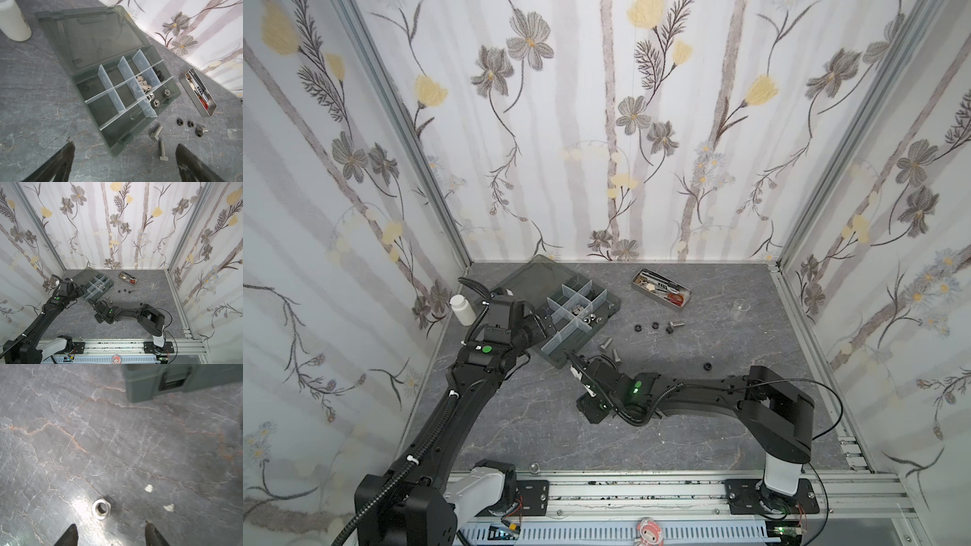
Projected onto the approach axis, the distance from the fingertips to the silver nut at 101,509 comes to 4.5 centimeters.
The left/right displacement of the silver nut at 101,509 relative to the tool tip is 1.0 centimeters to the left.
